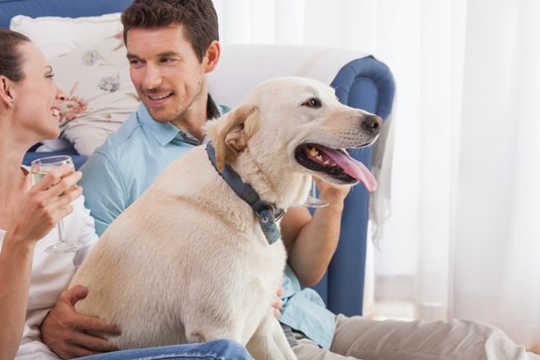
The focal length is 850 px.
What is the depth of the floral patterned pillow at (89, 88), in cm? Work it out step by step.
Edge pixels: (65, 54), (92, 154)
True size: about 33.0 cm
Size in pixels = sqrt((92 - 65)^2 + (154 - 54)^2) = 104 px
Distance from the camera = focal length * true size / size in pixels = 850 * 33.0 / 104 = 269.7 cm
